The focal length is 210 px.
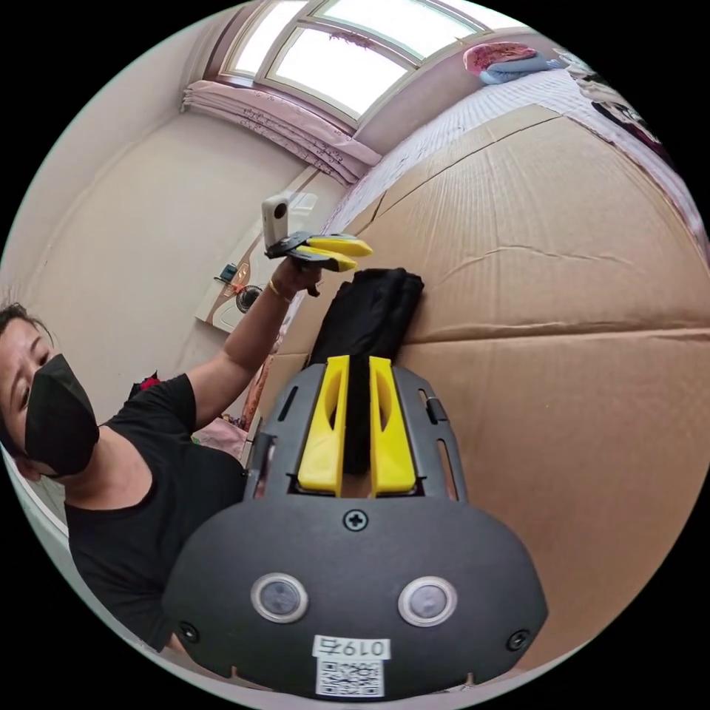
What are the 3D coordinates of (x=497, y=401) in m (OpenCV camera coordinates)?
(0.134, 0.040, 0.169)

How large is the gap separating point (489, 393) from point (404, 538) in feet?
0.606

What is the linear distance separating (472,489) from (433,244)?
0.409 meters

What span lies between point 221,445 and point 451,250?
6.021 ft

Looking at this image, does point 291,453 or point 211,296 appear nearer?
point 291,453

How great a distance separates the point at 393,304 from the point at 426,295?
58 mm

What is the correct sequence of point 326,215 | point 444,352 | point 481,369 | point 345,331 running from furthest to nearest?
point 326,215 → point 345,331 → point 444,352 → point 481,369

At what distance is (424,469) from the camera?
0.206 ft

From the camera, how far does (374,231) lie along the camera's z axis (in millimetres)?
715

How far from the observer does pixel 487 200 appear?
0.271m

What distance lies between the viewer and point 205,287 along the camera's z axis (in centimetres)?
176.7

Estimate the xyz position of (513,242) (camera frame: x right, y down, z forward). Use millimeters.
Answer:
(211, -159, 205)

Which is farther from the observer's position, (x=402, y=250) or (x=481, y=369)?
(x=402, y=250)

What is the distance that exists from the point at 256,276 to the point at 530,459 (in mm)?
2347

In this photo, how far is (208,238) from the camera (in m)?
1.742

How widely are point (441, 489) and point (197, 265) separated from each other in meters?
2.621

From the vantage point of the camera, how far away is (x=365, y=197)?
1.452m

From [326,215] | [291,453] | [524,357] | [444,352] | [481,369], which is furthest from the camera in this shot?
[326,215]

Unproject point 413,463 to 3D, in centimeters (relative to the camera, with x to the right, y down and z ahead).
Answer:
(2.0, 3.6, 6.6)

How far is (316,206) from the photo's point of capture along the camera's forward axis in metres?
2.332

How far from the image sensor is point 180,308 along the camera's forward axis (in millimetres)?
1646

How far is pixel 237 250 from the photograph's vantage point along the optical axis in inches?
73.53

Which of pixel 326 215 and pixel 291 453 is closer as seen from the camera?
pixel 291 453
